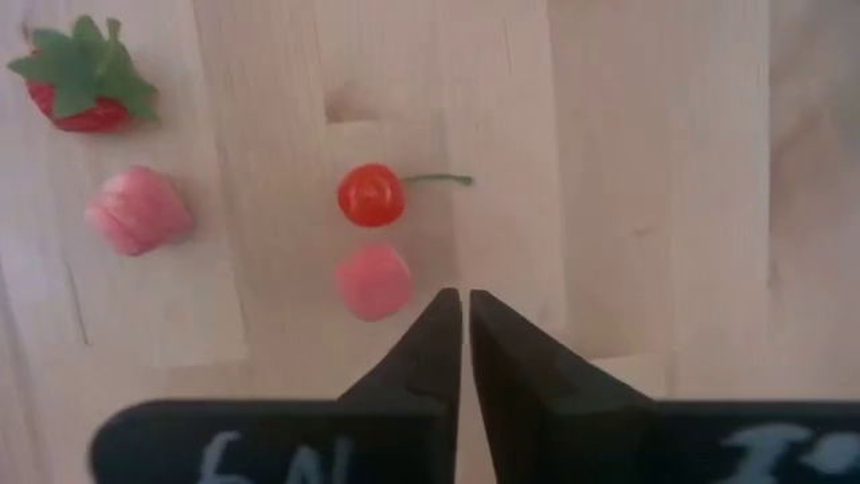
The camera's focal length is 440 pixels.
(1) To move the view from the strawberry near (88,89) over to the small red round fruit near (371,199), should the frame pan right or left? Answer in JSON.
Solution: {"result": "right"}
(2) If you cut the picture in two and binned the half without the strawberry near (88,89), which half, right or left, did you bin? Answer in JSON.
Solution: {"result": "right"}
(3) With y measured downward from the top of the image, whose center has the higher y number, the small red round fruit near (371,199) or the pale pink fruit near (371,274)? Answer in JSON.
Solution: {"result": "the pale pink fruit"}
